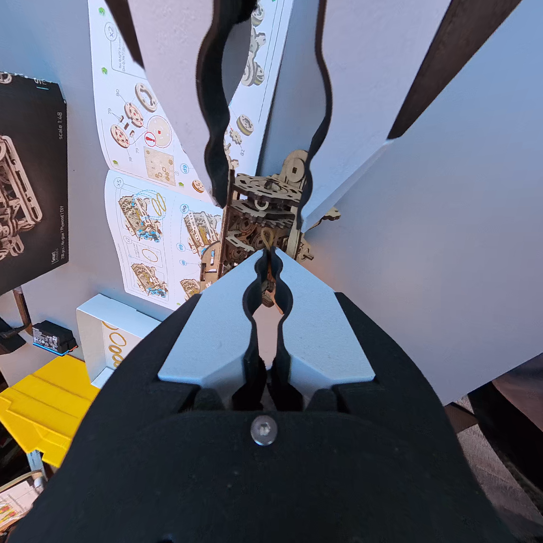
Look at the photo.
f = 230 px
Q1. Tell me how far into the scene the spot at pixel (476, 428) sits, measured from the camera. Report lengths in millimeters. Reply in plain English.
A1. In this image, the depth of the spot at pixel (476, 428) is roughly 1275 millimeters.

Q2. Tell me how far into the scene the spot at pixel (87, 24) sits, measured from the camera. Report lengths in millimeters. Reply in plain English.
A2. In this image, the depth of the spot at pixel (87, 24) is roughly 163 millimeters.

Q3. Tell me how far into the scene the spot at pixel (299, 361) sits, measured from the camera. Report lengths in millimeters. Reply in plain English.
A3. In this image, the depth of the spot at pixel (299, 361) is roughly 68 millimeters.

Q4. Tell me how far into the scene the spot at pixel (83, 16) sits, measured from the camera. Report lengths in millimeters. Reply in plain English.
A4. In this image, the depth of the spot at pixel (83, 16) is roughly 161 millimeters.

